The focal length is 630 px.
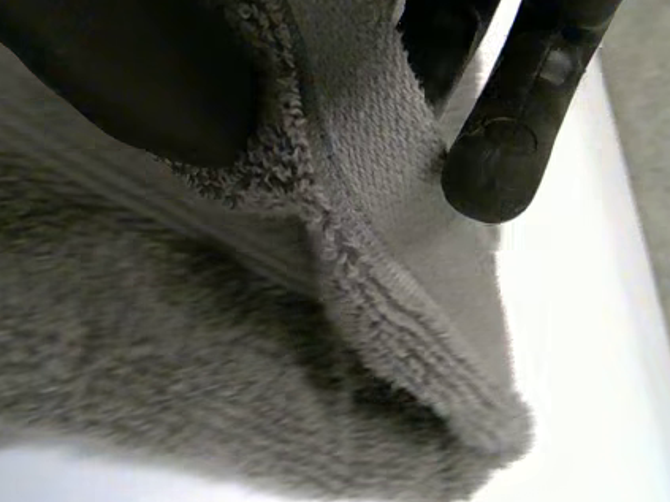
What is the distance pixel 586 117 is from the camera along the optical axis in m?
0.589

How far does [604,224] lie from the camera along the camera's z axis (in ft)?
1.833

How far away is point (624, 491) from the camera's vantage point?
48.1 centimetres

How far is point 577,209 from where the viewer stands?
50.9 cm

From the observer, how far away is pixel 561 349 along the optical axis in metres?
0.439

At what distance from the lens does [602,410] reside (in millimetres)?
478

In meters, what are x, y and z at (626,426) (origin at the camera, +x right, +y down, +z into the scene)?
(0.228, 0.138, 0.511)

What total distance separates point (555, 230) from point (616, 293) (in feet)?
0.417

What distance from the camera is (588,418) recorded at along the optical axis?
454 mm

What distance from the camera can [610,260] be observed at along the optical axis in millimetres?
554

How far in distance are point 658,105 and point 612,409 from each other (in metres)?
0.331

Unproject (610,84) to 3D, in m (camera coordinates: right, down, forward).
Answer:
(0.290, -0.176, 0.668)

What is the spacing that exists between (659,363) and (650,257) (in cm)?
11.1

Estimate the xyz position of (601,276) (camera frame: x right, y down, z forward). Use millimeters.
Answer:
(217, 20, 528)

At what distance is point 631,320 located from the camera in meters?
0.568
